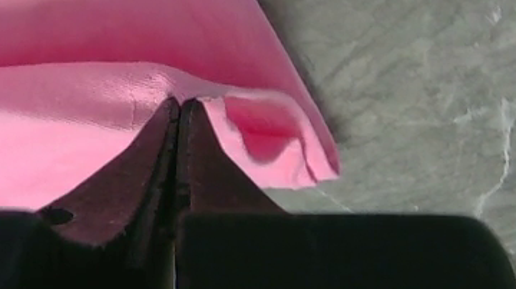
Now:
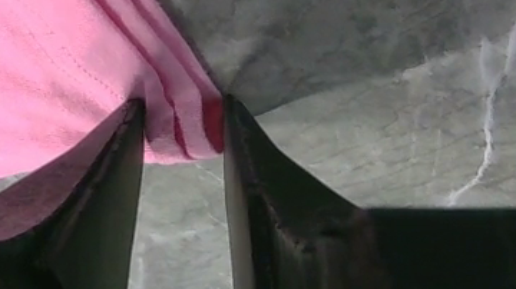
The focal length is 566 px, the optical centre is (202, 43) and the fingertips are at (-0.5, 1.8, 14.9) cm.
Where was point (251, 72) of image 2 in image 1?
[357, 120]
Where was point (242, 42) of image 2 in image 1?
[355, 102]
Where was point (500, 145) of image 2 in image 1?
[514, 162]
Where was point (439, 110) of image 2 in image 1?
[475, 141]
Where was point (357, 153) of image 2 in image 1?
[419, 170]
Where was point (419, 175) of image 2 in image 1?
[460, 183]
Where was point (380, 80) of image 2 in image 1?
[439, 124]
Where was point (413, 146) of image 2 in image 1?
[457, 164]
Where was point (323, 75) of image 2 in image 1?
[403, 121]
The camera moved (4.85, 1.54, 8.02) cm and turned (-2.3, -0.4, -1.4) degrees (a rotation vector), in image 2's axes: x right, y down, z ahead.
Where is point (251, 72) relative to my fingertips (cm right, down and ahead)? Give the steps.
Same point in image 1: (357, 120)
Lens distortion: small
Without the rotation = (357, 120) rotated by (2.3, 0.4, 1.4) degrees = (359, 101)
Shift in x = 359 - 251 = 108 px
Pixels from centre = 359 - 202 = 157 px
Depth = (focal length * move right - pixels from centre * move ahead) / shift = (566 * 4.85 - 157 * 8.02) / 108 = (2745.1 - 1259.14) / 108 = 1485.96 / 108 = 13.8 cm
Right of the camera = (x - centre x) * depth / focal length = (251 - 202) * 13.8 / 566 = 1.2 cm
Down from the camera = (y - centre y) * depth / focal length = (72 - 43) * 13.8 / 566 = 0.7 cm
From the fingertips = (right, down, depth) - fingertips = (1.2, 0.7, 13.8) - (-0.5, 1.8, 14.9) = (1.7, -1.1, -1.1) cm
Would the fingertips close on that exact spot? maybe
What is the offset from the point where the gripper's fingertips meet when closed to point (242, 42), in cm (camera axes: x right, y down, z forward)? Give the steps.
Same point in image 1: (355, 102)
Lens distortion: small
Without the rotation = (355, 102) rotated by (2.3, 0.4, 1.4) degrees = (357, 83)
Shift in x = 357 - 242 = 115 px
Pixels from centre = 357 - 202 = 155 px
Depth = (focal length * move right - pixels from centre * move ahead) / shift = (566 * 4.85 - 155 * 8.02) / 115 = (2745.1 - 1243.1) / 115 = 1502 / 115 = 13.1 cm
Right of the camera = (x - centre x) * depth / focal length = (242 - 202) * 13.1 / 566 = 0.9 cm
Down from the camera = (y - centre y) * depth / focal length = (42 - 43) * 13.1 / 566 = 0.0 cm
From the fingertips = (right, down, depth) - fingertips = (0.9, 0.0, 13.1) - (-0.5, 1.8, 14.9) = (1.4, -1.8, -1.8) cm
Would the fingertips close on that exact spot? no
